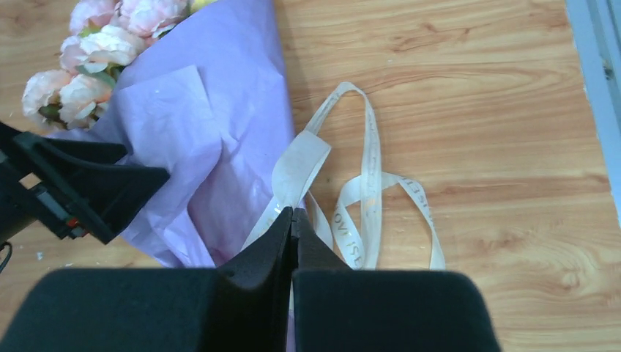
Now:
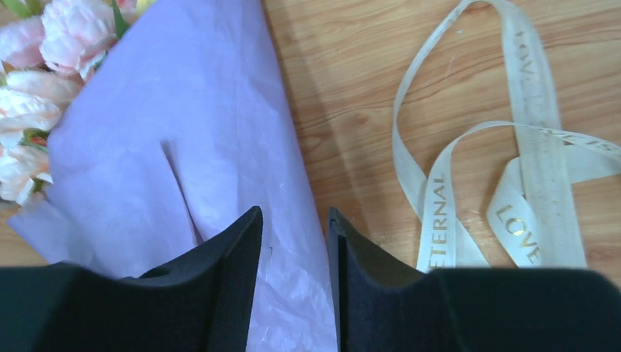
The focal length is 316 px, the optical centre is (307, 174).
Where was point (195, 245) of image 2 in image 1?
[212, 154]
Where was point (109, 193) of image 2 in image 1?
[159, 112]
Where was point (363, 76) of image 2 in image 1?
[332, 76]
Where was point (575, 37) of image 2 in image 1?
[446, 74]
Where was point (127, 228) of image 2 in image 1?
[165, 138]
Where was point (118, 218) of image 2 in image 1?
[160, 130]
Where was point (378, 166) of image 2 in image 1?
[335, 130]
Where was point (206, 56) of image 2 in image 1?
[243, 40]
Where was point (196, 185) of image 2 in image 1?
[222, 115]
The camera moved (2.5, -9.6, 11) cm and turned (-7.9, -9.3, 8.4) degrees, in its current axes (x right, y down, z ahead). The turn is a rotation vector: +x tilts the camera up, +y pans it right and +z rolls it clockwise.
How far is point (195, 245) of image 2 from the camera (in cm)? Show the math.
In image 1: (212, 154)
Lens distortion: small
With the camera's turn undone = (212, 154) rotated by (7.9, 9.3, -8.4) degrees = (260, 121)
Disparity in y = 121 - 245 = -124 px
Pixels from centre = 121 - 174 = -53 px
Depth = (focal length × move down - pixels from centre × move ahead) / disparity = (316 × (-9.6) - (-53) × 11) / (-124) = (-3033.6 - (-583)) / (-124) = -2450.6 / (-124) = 19.8 cm
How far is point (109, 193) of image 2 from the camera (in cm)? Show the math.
In image 1: (159, 112)
Lens distortion: small
With the camera's turn undone = (159, 112) rotated by (7.9, 9.3, -8.4) degrees = (204, 89)
Disparity in y = 89 - 193 = -104 px
Pixels from centre = 89 - 174 = -85 px
Depth = (focal length × move down - pixels from centre × move ahead) / disparity = (316 × (-9.6) - (-85) × 11) / (-104) = (-3033.6 - (-935)) / (-104) = -2098.6 / (-104) = 20.2 cm
